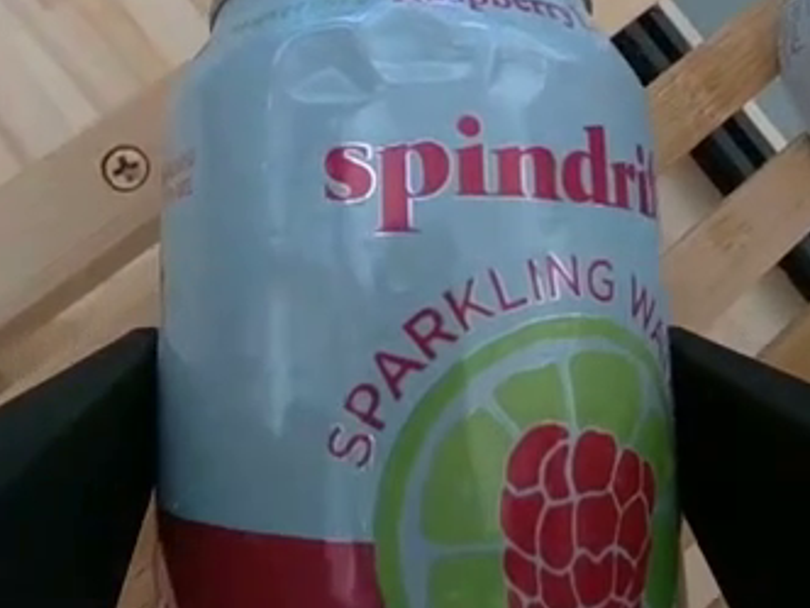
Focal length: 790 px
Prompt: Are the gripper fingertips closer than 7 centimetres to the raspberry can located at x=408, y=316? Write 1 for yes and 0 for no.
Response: 1

